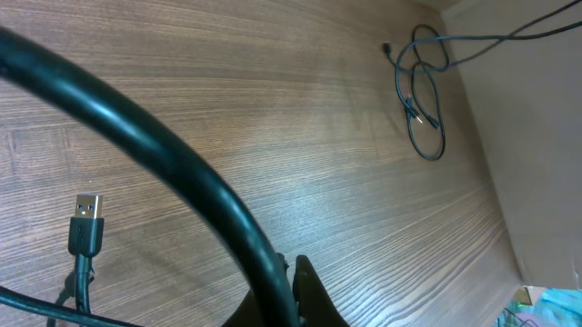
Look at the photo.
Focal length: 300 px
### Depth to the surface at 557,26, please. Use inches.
Measured from the camera, the surface at 557,26 is 26.8 in away.

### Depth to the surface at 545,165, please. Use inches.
Measured from the camera, the surface at 545,165 is 28.6 in away.

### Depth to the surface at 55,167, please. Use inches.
Measured from the camera, the surface at 55,167 is 10.0 in away.

